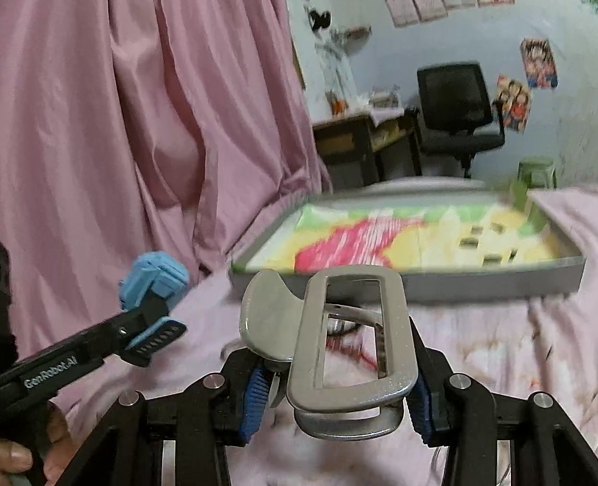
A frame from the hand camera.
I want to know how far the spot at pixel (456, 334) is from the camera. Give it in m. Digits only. 0.185
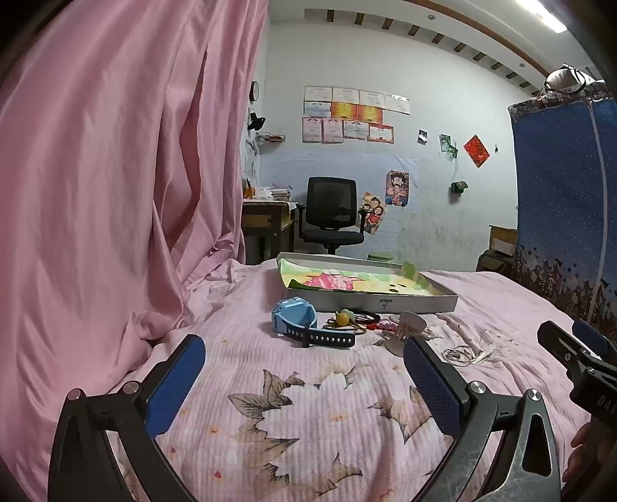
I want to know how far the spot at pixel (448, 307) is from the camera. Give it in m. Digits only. 0.402
